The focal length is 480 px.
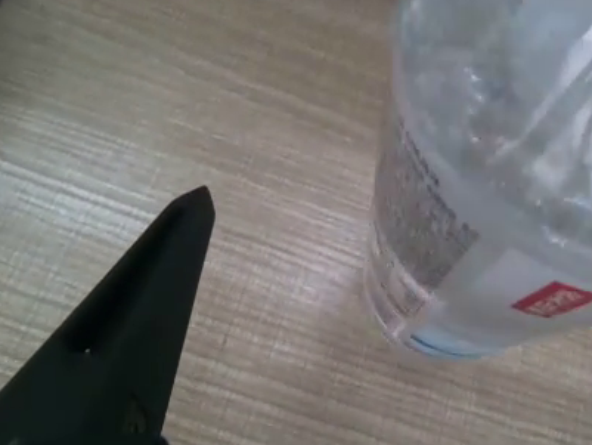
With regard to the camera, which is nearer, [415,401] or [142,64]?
[415,401]

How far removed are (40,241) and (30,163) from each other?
0.035 meters

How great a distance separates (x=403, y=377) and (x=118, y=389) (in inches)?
5.38

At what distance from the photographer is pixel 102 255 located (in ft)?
0.664

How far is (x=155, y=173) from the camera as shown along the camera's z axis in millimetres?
214

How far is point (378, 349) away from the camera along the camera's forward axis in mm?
192

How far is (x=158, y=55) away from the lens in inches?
9.14

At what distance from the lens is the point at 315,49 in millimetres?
236

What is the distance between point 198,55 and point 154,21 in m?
0.028

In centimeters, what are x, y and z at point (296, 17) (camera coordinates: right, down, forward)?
(0.1, -10.2, 24.2)

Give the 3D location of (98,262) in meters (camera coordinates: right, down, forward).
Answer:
(-0.077, 0.016, 0.201)

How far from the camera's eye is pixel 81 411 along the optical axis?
70 mm

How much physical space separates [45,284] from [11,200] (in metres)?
0.038

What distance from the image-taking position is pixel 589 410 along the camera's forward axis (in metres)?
0.184

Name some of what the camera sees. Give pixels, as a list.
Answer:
- clear water bottle [555,153]

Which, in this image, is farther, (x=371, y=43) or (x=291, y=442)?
(x=371, y=43)

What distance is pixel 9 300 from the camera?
0.196 metres
